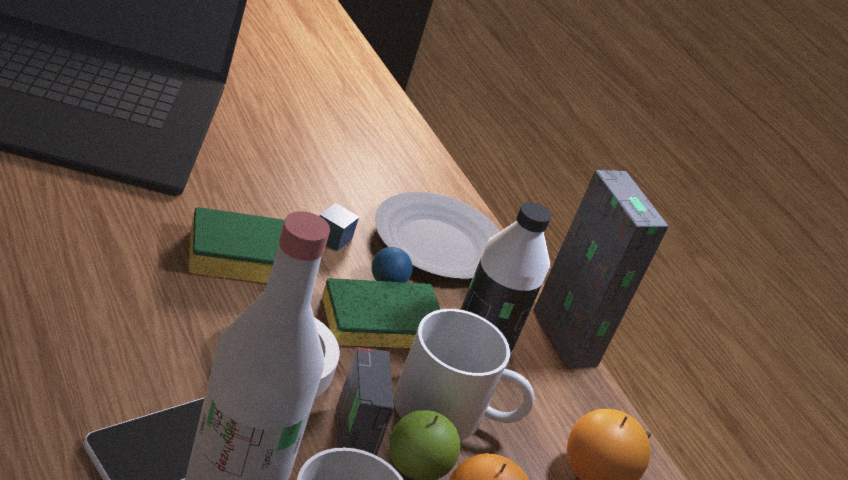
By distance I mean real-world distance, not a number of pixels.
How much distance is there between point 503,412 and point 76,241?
445 mm

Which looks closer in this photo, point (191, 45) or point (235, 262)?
point (235, 262)

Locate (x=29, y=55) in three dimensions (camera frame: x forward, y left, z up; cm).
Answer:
(134.5, 45.5, 21.3)

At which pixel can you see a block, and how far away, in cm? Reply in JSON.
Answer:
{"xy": [339, 226], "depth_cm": 122.2}

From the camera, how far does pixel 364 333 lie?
1.119 meters

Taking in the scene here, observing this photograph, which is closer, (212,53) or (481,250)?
(481,250)

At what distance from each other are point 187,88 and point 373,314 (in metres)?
0.426

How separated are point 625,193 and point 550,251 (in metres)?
1.549

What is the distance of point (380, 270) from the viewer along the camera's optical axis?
3.899ft

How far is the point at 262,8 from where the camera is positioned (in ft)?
5.337

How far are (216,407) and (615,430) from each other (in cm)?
38.8

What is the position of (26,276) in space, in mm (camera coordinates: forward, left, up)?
(1077, 367, -34)

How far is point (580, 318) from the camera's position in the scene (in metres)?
1.169

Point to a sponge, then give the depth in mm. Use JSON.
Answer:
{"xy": [376, 311], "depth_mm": 1139}

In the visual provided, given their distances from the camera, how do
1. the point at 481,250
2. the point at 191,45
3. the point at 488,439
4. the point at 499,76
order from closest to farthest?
the point at 488,439 < the point at 481,250 < the point at 191,45 < the point at 499,76

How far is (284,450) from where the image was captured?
0.832 metres

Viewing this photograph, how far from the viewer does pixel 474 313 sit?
1.129 m

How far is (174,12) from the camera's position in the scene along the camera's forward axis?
140.4cm

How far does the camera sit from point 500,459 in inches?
38.11
